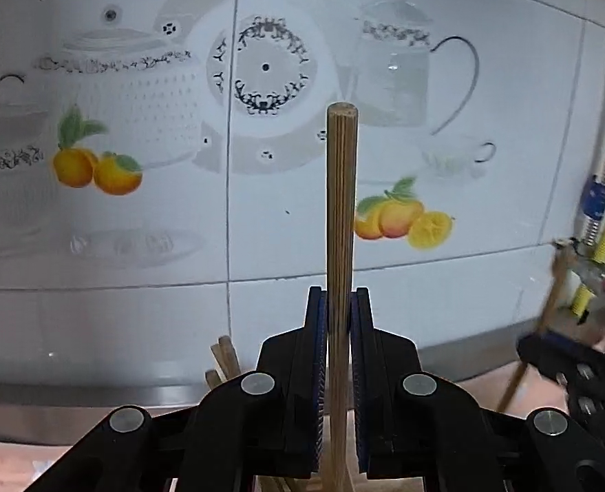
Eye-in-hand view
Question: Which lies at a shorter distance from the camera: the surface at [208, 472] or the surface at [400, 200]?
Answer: The surface at [208, 472].

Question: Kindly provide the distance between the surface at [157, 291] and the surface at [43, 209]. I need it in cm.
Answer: About 10.9 cm.

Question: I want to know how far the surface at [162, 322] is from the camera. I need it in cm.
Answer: About 33.5 cm.

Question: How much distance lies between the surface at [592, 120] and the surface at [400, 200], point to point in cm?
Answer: About 24.8 cm.

